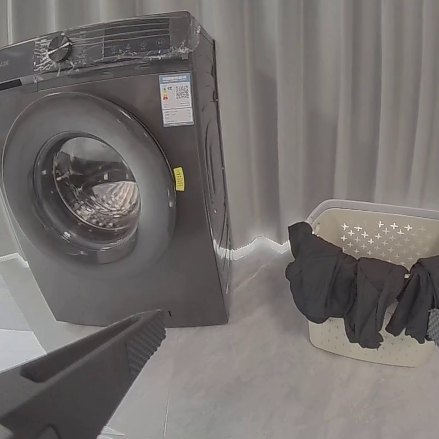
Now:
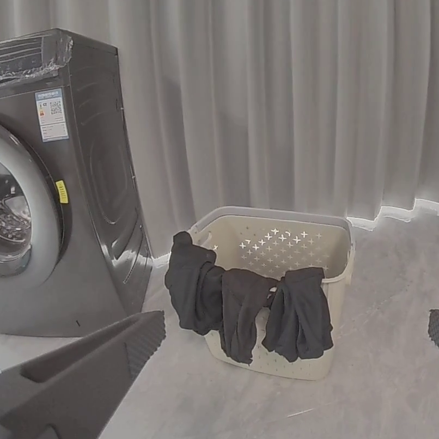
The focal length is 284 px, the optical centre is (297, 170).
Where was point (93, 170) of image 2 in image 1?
[208, 159]
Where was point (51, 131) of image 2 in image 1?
[174, 116]
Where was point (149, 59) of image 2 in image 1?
[242, 53]
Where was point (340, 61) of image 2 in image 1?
[423, 65]
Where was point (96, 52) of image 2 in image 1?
[205, 41]
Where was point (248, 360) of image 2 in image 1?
[374, 345]
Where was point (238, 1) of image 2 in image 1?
[332, 2]
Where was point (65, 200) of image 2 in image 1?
[181, 187]
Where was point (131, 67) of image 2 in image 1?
[225, 60]
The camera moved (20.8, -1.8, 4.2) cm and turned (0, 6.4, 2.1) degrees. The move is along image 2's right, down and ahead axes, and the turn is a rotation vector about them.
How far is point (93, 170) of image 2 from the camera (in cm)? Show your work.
In image 1: (208, 159)
Lens distortion: too large to triangulate
Depth by eye ~ 61.2 cm
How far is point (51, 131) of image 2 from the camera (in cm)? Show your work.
In image 1: (174, 116)
Lens distortion: too large to triangulate
Depth by eye ~ 49.4 cm
